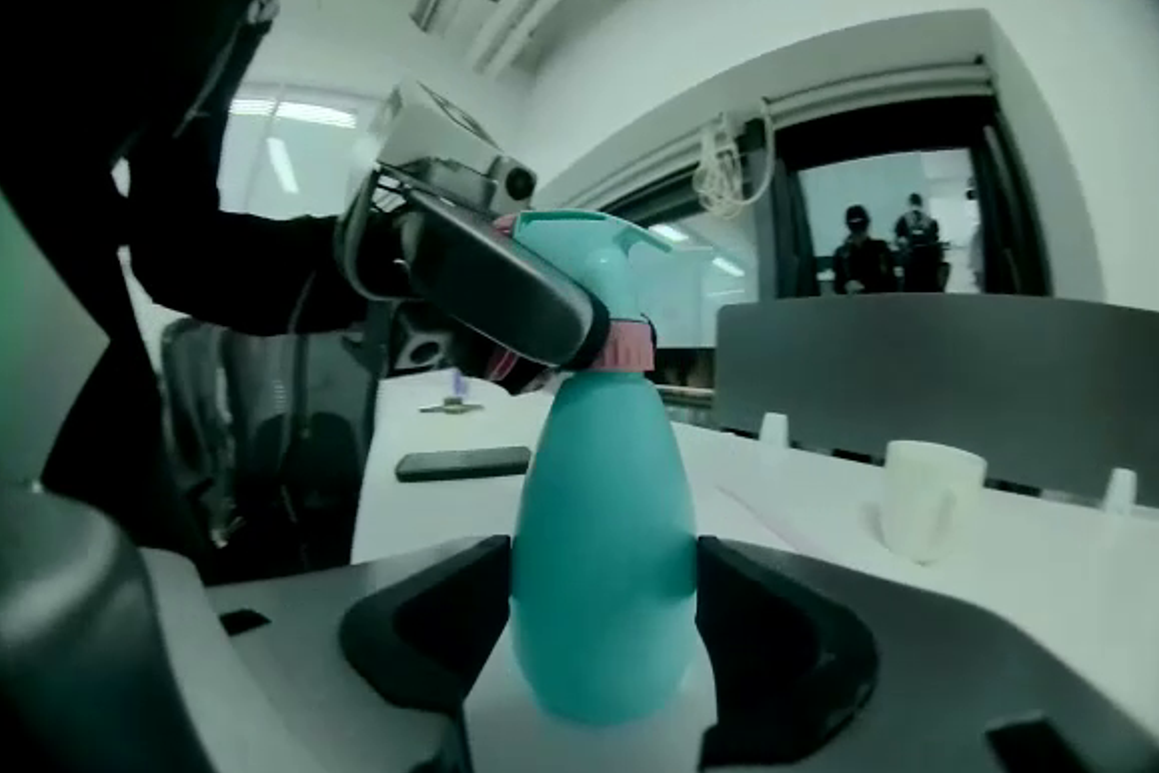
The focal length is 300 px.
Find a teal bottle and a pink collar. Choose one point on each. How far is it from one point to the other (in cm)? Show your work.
Teal bottle: at (601, 539), depth ≈ 7.4 cm
Pink collar: at (635, 343), depth ≈ 9.2 cm
Difference across the image ≈ 5.4 cm
Depth difference = 9.2 − 7.4 = 1.8 cm
Distance = √(difference across the image² + depth difference²) = √(5.4² + 1.8²) = 5.7 cm
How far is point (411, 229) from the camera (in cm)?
9.7
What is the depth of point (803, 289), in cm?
85.2
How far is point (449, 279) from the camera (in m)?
0.091
